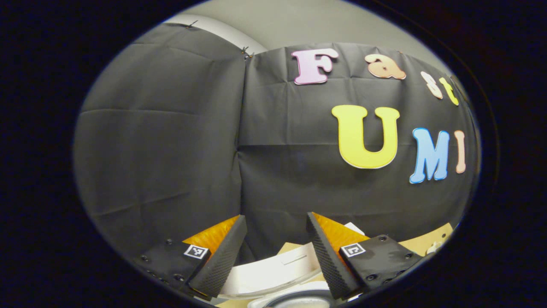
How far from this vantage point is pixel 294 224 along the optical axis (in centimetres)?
67.4

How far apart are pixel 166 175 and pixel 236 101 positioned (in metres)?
0.614

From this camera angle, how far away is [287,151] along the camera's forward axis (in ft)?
2.287

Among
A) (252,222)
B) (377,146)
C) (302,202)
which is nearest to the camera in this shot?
(377,146)

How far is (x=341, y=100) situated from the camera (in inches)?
22.93

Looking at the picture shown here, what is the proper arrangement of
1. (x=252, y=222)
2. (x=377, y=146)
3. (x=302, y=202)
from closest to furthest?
(x=377, y=146)
(x=302, y=202)
(x=252, y=222)

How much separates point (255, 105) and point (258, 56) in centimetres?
56.9

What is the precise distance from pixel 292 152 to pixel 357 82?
0.584 m

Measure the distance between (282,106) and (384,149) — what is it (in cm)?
59.9

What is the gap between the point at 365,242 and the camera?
0.064 m

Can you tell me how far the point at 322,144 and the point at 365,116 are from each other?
0.279 meters

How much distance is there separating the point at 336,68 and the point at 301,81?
0.251 metres

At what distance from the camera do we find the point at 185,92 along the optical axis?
0.465 meters

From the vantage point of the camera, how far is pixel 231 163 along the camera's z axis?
2.380ft

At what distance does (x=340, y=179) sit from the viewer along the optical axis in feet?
1.926

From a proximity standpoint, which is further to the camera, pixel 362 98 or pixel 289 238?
pixel 289 238

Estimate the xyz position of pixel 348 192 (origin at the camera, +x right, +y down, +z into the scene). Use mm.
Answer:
(361, 193, 570)

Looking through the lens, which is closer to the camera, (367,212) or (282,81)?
(367,212)

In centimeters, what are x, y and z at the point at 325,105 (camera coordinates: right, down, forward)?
(26.3, -29.6, 61.6)

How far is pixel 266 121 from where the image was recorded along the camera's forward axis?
0.757 metres

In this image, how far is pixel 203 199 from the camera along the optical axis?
560 millimetres

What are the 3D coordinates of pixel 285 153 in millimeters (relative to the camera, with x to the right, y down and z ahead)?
(57, -22, 701)

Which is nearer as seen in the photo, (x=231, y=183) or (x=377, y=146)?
(x=377, y=146)
